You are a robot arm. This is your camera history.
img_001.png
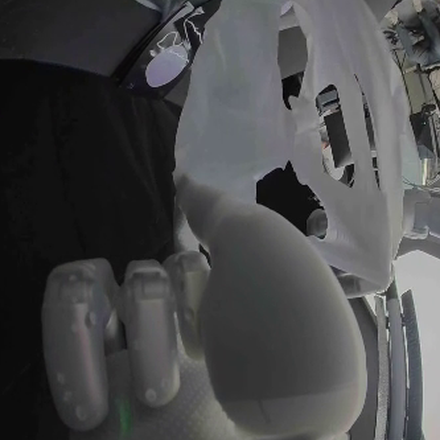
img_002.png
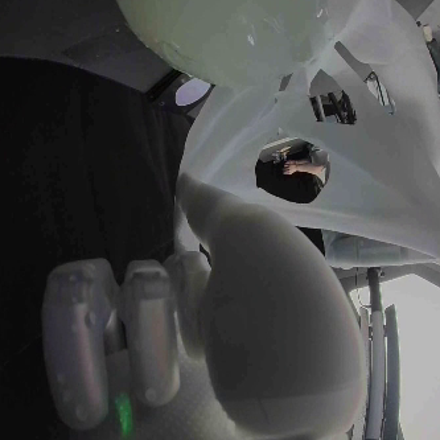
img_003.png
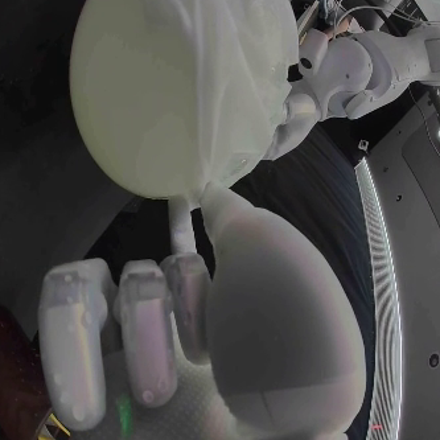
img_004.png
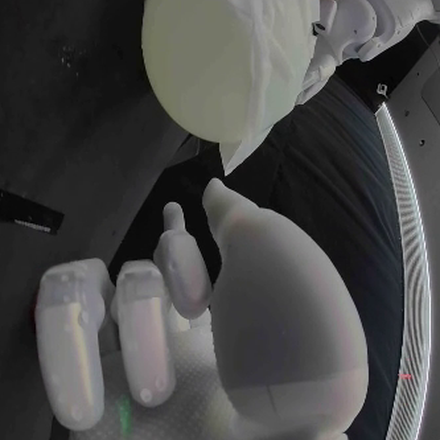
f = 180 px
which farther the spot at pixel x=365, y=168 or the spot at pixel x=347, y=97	The spot at pixel x=347, y=97
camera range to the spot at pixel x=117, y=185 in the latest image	22.3 centimeters
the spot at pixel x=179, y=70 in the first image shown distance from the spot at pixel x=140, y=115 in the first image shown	52.9 centimeters
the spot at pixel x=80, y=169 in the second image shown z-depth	40.4 centimeters
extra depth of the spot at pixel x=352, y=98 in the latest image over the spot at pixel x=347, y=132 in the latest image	35.6 centimeters
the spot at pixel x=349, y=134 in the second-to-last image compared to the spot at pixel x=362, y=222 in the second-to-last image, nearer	The spot at pixel x=362, y=222 in the second-to-last image
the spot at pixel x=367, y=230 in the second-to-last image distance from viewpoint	146.3 centimeters
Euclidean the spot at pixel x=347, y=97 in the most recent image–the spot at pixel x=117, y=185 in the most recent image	224.9 centimeters
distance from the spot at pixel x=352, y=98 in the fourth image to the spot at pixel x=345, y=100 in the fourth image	27.4 centimeters
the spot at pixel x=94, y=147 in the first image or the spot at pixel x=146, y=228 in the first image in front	The spot at pixel x=94, y=147 in the first image
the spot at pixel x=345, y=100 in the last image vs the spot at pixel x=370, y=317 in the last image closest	The spot at pixel x=370, y=317 in the last image
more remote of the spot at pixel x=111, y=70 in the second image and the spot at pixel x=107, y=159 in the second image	The spot at pixel x=107, y=159 in the second image
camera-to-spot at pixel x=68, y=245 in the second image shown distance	34.9 centimeters
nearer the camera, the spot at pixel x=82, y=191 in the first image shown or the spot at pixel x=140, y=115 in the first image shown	The spot at pixel x=82, y=191 in the first image shown
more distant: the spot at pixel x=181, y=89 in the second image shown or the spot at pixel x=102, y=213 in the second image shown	The spot at pixel x=102, y=213 in the second image shown
